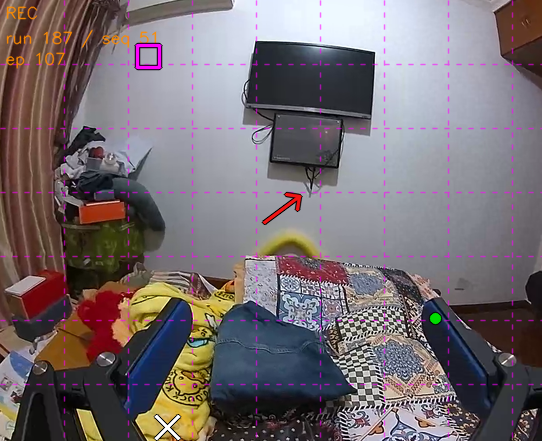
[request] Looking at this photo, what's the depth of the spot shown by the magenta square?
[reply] 59.9 in.
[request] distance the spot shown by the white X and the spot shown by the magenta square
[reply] 78.4 in.
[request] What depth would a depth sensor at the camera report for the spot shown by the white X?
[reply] 13.3 in.
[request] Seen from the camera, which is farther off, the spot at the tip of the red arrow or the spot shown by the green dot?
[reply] The spot at the tip of the red arrow.
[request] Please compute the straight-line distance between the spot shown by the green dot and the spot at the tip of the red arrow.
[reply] 59.8 in.
